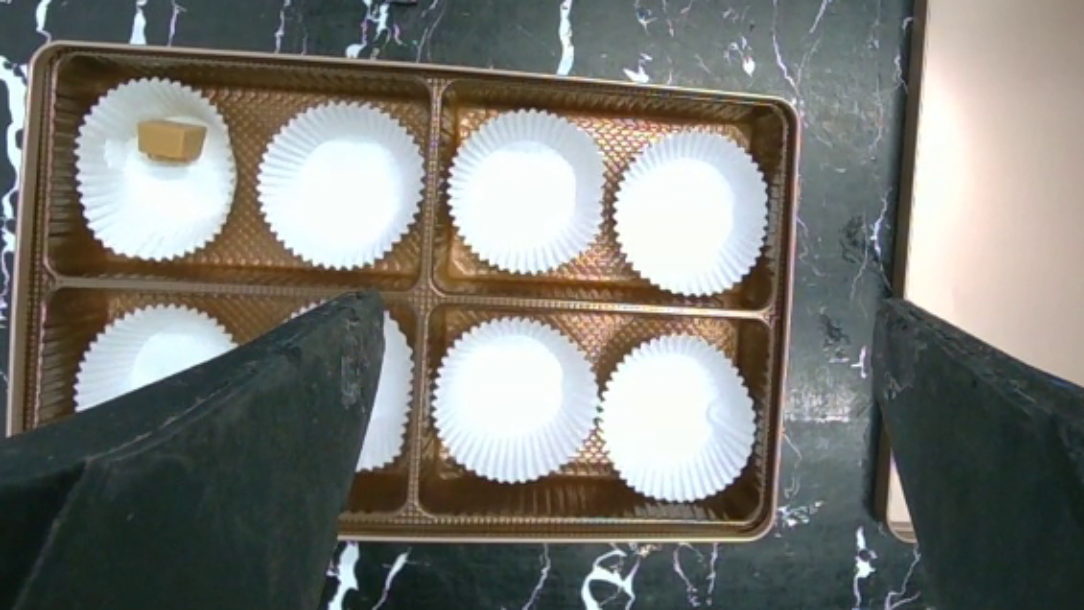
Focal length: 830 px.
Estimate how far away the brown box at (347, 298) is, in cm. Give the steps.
True span: about 32.2 cm
Edges: (17, 273), (788, 332)
Span in the image = sqrt((788 - 17)^2 + (332 - 273)^2) = 773 px
Depth = focal length * true span / span in the image = 830 * 32.2 / 773 = 34.6 cm
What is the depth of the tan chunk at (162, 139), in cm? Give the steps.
True span: about 2.7 cm
Edges: (139, 137), (202, 144)
Span in the image = sqrt((202 - 139)^2 + (144 - 137)^2) = 63 px
Depth = focal length * true span / span in the image = 830 * 2.7 / 63 = 35.6 cm
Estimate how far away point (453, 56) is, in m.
0.403
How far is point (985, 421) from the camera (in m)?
0.102
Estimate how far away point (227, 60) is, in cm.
34.4
